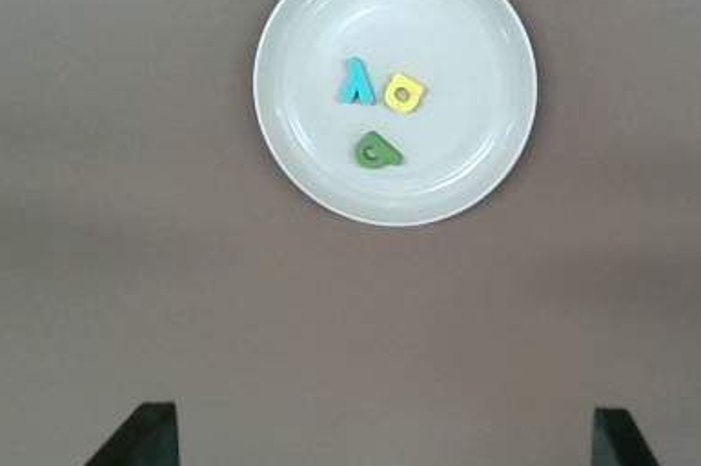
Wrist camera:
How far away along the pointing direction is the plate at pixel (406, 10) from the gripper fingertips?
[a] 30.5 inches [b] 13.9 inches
b
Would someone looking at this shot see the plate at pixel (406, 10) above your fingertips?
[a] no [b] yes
b
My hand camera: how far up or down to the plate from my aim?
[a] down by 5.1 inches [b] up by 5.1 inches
b
